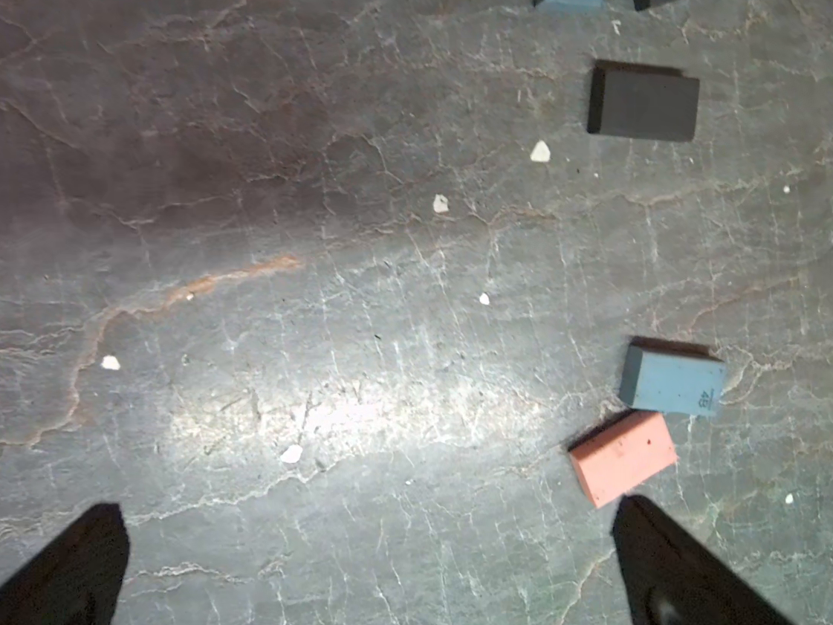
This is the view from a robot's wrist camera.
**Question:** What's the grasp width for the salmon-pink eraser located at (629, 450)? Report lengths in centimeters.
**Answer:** 2.8 cm

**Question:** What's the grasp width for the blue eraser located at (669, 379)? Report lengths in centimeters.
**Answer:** 2.6 cm

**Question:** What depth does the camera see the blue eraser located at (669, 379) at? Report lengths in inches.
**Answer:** 8.8 in

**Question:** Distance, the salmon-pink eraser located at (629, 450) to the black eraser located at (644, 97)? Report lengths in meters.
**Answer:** 0.145 m

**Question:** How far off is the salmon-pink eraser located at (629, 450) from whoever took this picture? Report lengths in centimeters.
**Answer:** 22.5 cm

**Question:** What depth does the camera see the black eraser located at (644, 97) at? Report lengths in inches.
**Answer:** 8.2 in

